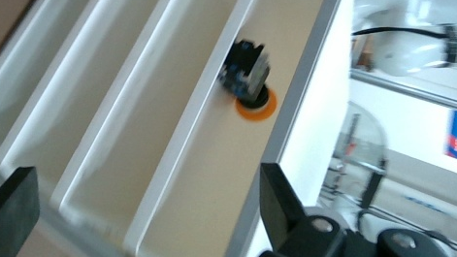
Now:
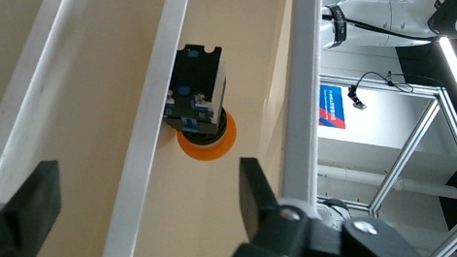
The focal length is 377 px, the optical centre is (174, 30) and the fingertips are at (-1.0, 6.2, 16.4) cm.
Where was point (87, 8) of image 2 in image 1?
[189, 4]
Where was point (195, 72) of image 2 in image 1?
[244, 58]
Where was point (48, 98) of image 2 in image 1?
[155, 58]
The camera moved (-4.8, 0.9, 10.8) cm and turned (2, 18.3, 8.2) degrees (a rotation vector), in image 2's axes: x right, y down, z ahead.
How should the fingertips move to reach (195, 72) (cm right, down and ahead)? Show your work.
In image 1: (244, 58)
Lens distortion: small
With the camera's turn undone = (244, 58) rotated by (-2, -18.3, -8.2) degrees = (127, 69)
Parallax in x = 127 - 195 = -68 px
Pixels from centre = 127 - 174 = -47 px
Depth = (focal length * move right - pixels from centre * move ahead) / parallax = (377 * (-4.8) - (-47) * 10.8) / (-68) = (-1809.6 - (-507.6)) / (-68) = -1302 / (-68) = 19.1 cm
Right of the camera = (x - centre x) * depth / focal length = (195 - 174) * 19.1 / 377 = 1.1 cm
Down from the camera = (y - centre y) * depth / focal length = (72 - 30) * 19.1 / 377 = 2.1 cm
From the fingertips = (right, down, depth) - fingertips = (1.1, 2.1, 19.1) - (-1.0, 6.2, 16.4) = (2.1, -4.1, 2.7) cm
If I closed now, would that point be between the fingertips? no
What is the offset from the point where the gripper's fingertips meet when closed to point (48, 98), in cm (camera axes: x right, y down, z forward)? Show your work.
In image 1: (155, 58)
Lens distortion: small, but the point shifts too little to triangulate reliably
Depth ≈ 19.6 cm
Right of the camera = (x - centre x) * depth / focal length = (48 - 174) * 19.6 / 377 = -6.6 cm
Down from the camera = (y - centre y) * depth / focal length = (98 - 30) * 19.6 / 377 = 3.5 cm
From the fingertips = (right, down, depth) - fingertips = (-6.6, 3.5, 19.6) - (-1.0, 6.2, 16.4) = (-5.6, -2.7, 3.2) cm
If I closed now, would that point be between the fingertips? no
